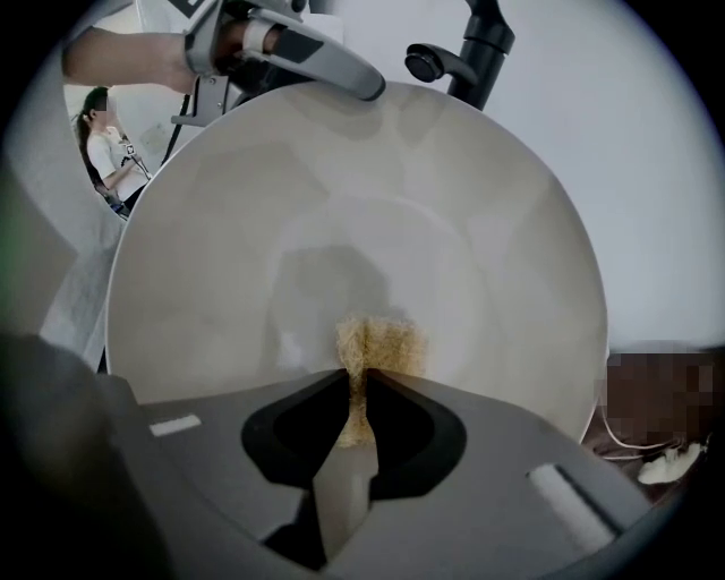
Prompt: Find the pan. Give the pixel, then the depth in mm. Return JSON.
Response: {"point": [341, 214], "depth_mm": 128}

